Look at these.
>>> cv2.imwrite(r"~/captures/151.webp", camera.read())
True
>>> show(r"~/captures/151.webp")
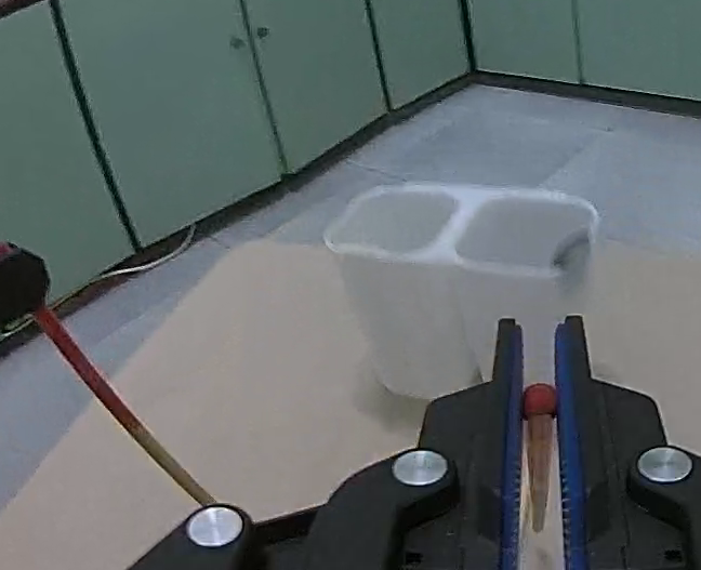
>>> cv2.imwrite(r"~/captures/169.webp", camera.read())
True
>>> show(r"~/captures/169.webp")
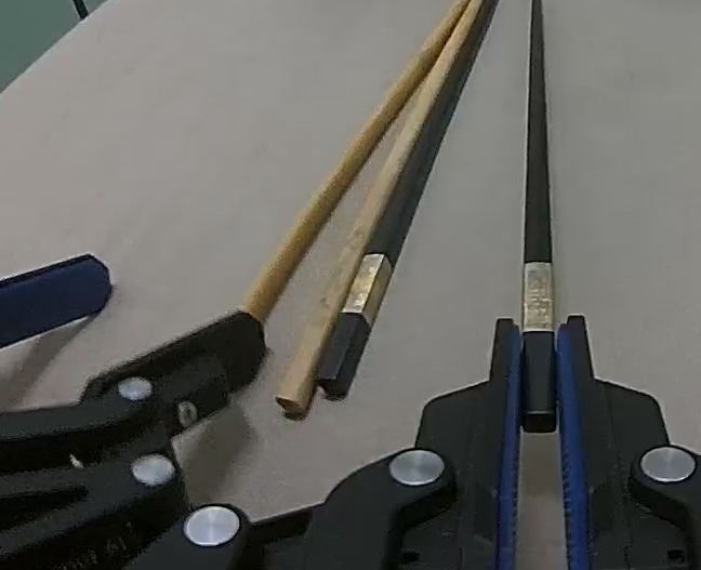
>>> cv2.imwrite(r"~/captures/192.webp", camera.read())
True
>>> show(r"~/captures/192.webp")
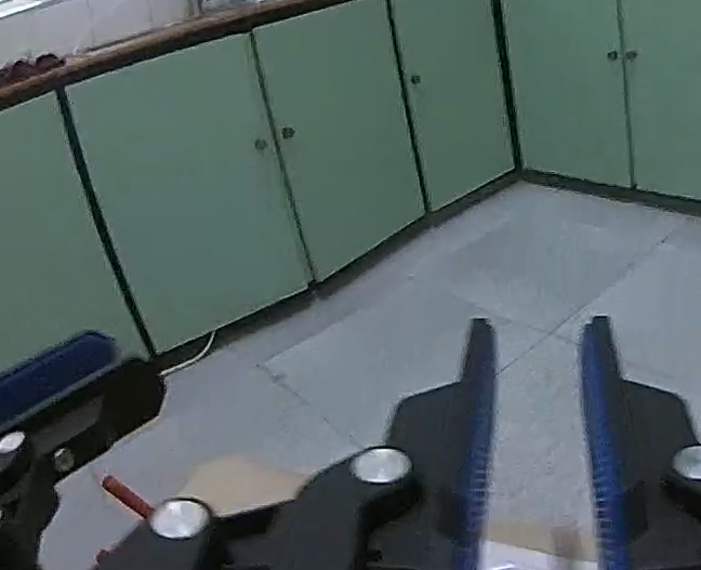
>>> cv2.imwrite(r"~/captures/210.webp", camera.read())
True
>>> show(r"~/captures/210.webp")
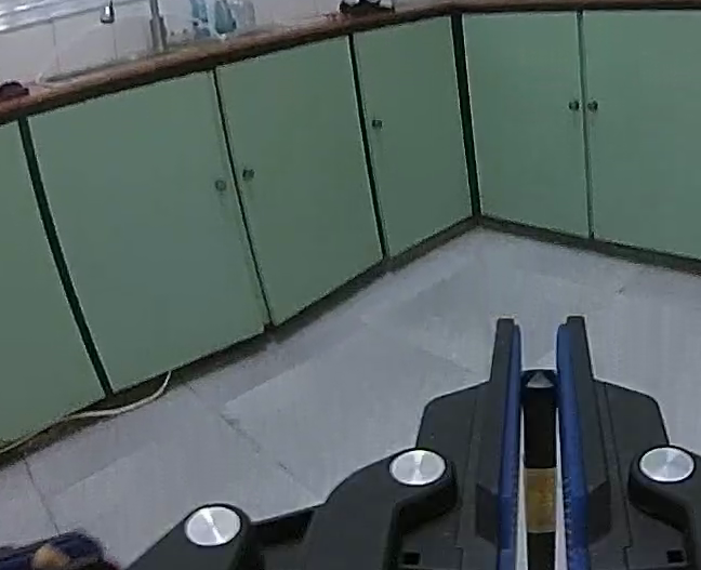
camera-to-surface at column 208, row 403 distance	1.62 metres
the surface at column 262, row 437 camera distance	1.47 metres
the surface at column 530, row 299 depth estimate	1.79 metres
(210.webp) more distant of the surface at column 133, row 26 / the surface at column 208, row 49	the surface at column 133, row 26
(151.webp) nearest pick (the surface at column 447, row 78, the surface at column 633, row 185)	the surface at column 633, row 185
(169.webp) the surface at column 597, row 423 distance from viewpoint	0.08 metres
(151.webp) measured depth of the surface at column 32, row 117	1.43 metres
